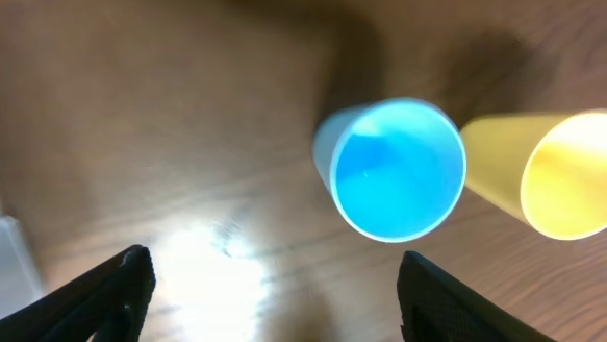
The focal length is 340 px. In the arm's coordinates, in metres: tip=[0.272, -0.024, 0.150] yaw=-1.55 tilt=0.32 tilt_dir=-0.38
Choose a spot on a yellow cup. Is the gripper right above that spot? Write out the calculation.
Yellow cup: at (520, 150)
Where the gripper would land: (244, 171)
Offset right in the image ~ 0.158 m
Offset up in the image ~ 0.023 m
Image right, in the arm's axes = (cos(yaw), sin(yaw)) = (cos(-1.55), sin(-1.55)) = (0.021, -1.000)
Image up, in the arm's axes = (-sin(yaw), cos(yaw)) = (1.000, 0.021)
Move = offset right * image right + offset up * image up = 0.158 * (0.021, -1.000) + 0.023 * (1.000, 0.021) = (0.026, -0.158) m
Target = tip + move = (0.272, -0.024) + (0.026, -0.158) = (0.298, -0.182) m
Length of the move = sqrt(0.026**2 + (-0.158)**2) = 0.160 m
Lined up (within 0.02 m)? 0.160 >= 0.02, so no
